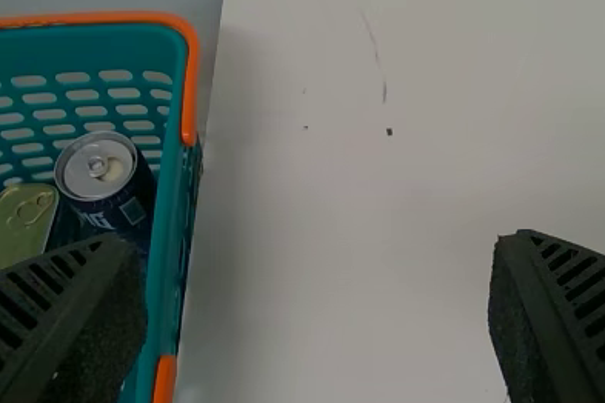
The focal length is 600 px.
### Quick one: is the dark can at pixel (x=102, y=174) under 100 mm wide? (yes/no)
Yes

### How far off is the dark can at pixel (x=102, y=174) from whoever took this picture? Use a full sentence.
From where the picture was taken, the dark can at pixel (x=102, y=174) is about 0.392 m away.

